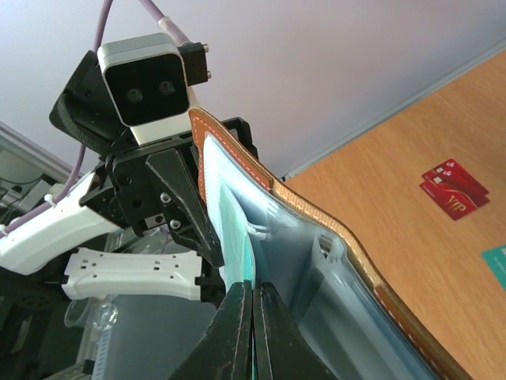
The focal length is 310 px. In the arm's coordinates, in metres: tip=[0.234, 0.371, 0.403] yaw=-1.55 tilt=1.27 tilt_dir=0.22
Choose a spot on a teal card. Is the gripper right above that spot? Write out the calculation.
Teal card: pixel (494, 256)
Spot straight below the gripper: (252, 298)
Offset right in the picture ~ 0.122 m
Offset up in the picture ~ 0.168 m
Picture right, in the arm's axes = (cos(yaw), sin(yaw)) = (cos(-1.55), sin(-1.55)) = (0.021, -1.000)
Picture up, in the arm's axes = (-sin(yaw), cos(yaw)) = (1.000, 0.021)
Move = offset right * picture right + offset up * picture up = 0.122 * (0.021, -1.000) + 0.168 * (1.000, 0.021) = (0.171, -0.118) m
Target = tip + move = (0.234, 0.371) + (0.171, -0.118) = (0.405, 0.253) m
Length of the move = sqrt(0.171**2 + (-0.118)**2) = 0.208 m
Lined up (within 0.02 m)? 0.208 >= 0.02, so no
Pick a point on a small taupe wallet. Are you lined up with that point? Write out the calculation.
Small taupe wallet: pixel (352, 318)
Spot straight below the gripper: (252, 298)
Offset right in the picture ~ 0.027 m
Offset up in the picture ~ -0.009 m
Picture right, in the arm's axes = (cos(yaw), sin(yaw)) = (cos(-1.55), sin(-1.55)) = (0.021, -1.000)
Picture up, in the arm's axes = (-sin(yaw), cos(yaw)) = (1.000, 0.021)
Move = offset right * picture right + offset up * picture up = 0.027 * (0.021, -1.000) + (-0.009) * (1.000, 0.021) = (-0.008, -0.027) m
Target = tip + move = (0.234, 0.371) + (-0.008, -0.027) = (0.226, 0.344) m
Length of the move = sqrt((-0.008)**2 + (-0.027)**2) = 0.028 m
Lined up (within 0.02 m)? 0.028 >= 0.02, so no
